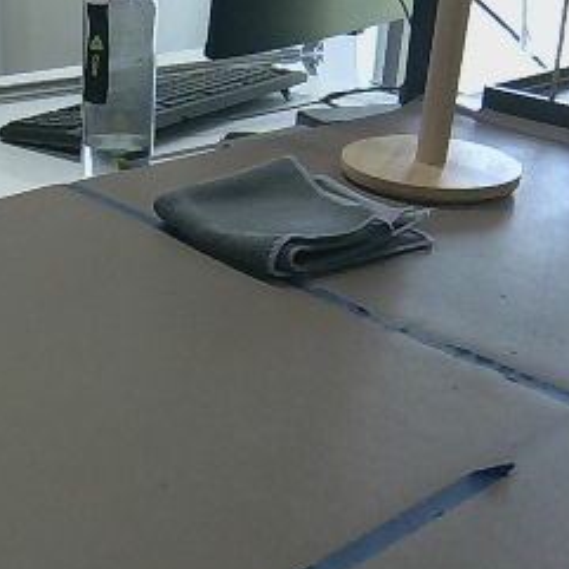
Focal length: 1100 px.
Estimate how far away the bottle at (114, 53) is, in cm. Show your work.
True size ≈ 6.4 cm
Edges: (83, 53), (154, 53)
Apparent size = 154 - 83 = 71 px
Depth = focal length × true size / apparent size = 1100 × 6.4 / 71 = 99.2 cm
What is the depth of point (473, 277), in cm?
63.2
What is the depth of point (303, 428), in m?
0.470
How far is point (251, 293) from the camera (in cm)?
60.0
